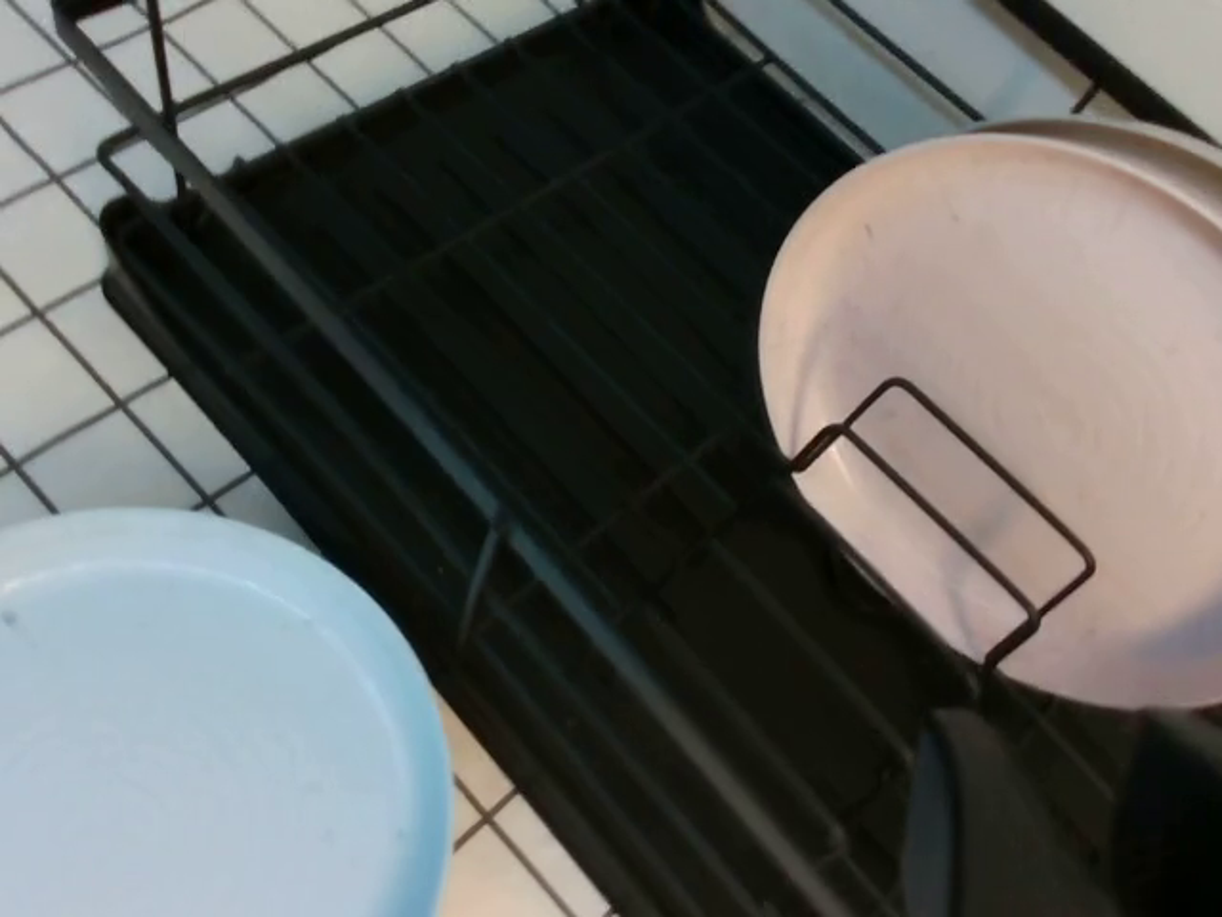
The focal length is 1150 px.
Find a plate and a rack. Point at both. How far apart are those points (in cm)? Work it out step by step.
Plate: pixel (1012, 384), depth: about 40.0 cm
Rack: pixel (476, 287), depth: about 50.3 cm
Gap in the image plane: about 20.2 cm
Depth gap = 50.3 - 40.0 = 10.3 cm
Distance = sqrt(gap in the image plane^2 + depth gap^2) = sqrt(20.2^2 + 10.3^2) = 22.7 cm
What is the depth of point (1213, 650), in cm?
37.8
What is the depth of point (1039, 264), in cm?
37.4
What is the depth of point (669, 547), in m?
0.464
